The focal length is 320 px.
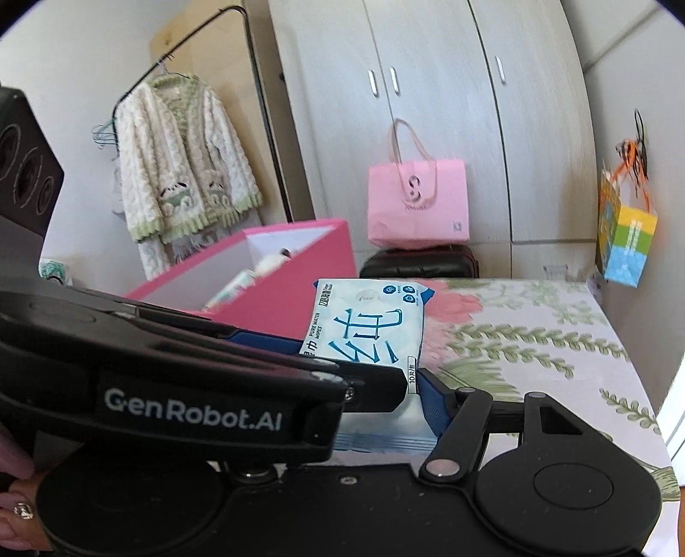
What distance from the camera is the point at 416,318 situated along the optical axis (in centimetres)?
15.5

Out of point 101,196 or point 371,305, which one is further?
point 101,196

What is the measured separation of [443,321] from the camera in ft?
1.19

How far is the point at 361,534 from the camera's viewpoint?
0.135 feet

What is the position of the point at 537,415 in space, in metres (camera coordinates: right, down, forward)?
(0.053, 0.031, 0.074)

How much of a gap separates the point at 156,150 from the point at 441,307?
105.6cm

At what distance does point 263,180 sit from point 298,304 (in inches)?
43.51

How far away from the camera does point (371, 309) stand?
163 millimetres

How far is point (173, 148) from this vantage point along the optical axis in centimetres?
90.7

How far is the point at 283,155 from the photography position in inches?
48.22

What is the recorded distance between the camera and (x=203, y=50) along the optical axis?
102.4cm

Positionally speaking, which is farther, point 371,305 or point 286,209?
point 286,209

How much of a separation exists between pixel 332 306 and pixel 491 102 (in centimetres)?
99.6

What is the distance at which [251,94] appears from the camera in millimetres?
1086

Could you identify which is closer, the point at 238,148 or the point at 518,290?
the point at 518,290

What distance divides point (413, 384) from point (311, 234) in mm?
389

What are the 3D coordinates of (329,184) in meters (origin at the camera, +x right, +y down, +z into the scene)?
(-0.061, -0.427, 1.084)

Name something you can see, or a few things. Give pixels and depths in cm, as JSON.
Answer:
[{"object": "floral bedspread", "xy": [535, 343], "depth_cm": 28.8}]
